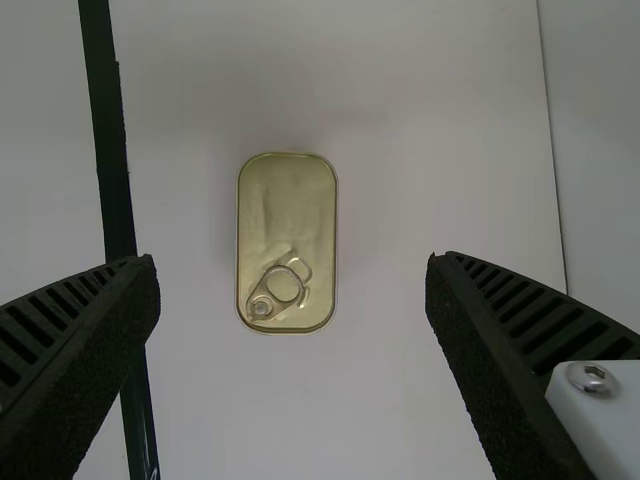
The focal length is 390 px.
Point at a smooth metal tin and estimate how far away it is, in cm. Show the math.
Location: (287, 190)
Endpoints: (285, 333), (287, 153)
Span in pixels = √((287 − 285)² + (333 − 153)²) = 180 px
Physical span ≈ 10.0 cm
Depth = focal length × physical span ÷ span in pixels = 390 × 10.0 ÷ 180 = 21.7 cm
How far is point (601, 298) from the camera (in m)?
0.27
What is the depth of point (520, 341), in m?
0.08
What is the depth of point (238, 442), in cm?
25.8
